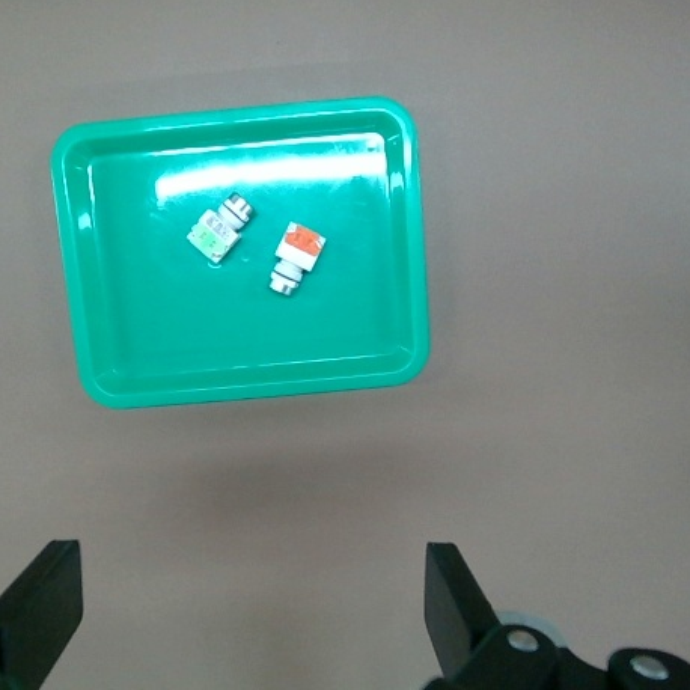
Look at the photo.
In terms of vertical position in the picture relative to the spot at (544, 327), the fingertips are further down.
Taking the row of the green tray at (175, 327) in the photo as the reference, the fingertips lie below it.
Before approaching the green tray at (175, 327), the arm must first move 4.1 inches to the left and 1.3 inches up.
